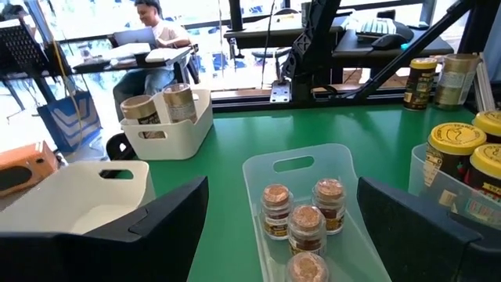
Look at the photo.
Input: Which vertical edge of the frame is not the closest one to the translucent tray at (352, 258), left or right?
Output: Left
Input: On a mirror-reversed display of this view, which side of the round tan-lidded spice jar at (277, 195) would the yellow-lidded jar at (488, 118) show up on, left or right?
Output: Left
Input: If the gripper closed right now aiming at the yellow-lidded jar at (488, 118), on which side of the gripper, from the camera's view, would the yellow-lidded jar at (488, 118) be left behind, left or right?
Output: Right
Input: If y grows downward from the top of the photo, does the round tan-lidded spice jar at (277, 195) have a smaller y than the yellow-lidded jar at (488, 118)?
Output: No
